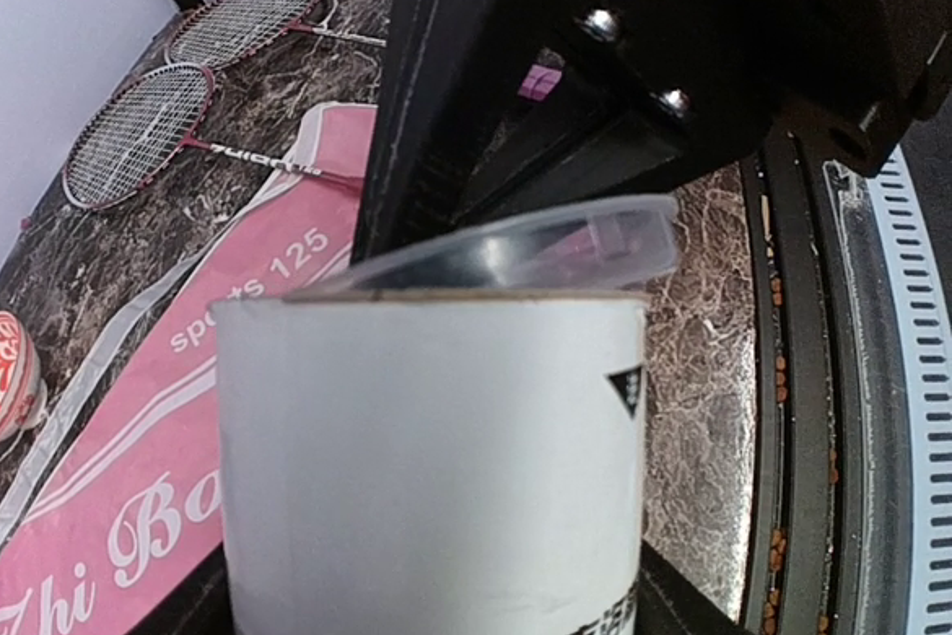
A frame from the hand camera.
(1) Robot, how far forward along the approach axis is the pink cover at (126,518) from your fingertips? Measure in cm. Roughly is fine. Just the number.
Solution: 14
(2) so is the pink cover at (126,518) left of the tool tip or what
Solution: yes
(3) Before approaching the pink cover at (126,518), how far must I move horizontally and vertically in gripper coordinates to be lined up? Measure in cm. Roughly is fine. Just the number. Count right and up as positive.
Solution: -18, -17
